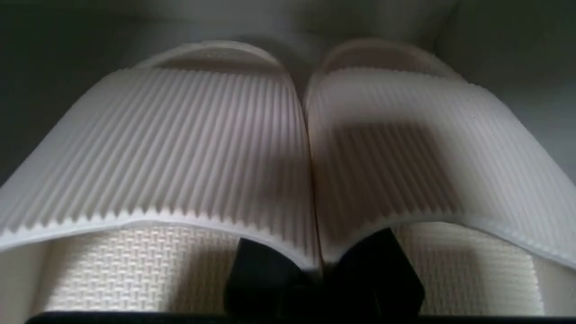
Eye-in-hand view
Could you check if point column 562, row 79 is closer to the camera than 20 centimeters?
yes
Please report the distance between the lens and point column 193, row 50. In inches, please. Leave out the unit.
5.9
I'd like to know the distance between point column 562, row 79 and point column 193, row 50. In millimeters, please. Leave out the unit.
164
